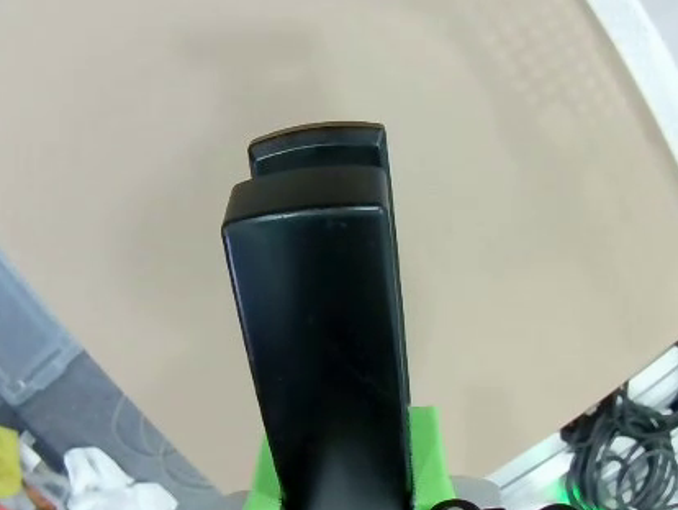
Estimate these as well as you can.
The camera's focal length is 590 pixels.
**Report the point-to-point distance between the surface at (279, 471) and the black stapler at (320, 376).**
0.025 meters

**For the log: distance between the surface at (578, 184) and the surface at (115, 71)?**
0.326 meters

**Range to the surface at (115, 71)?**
0.359 meters

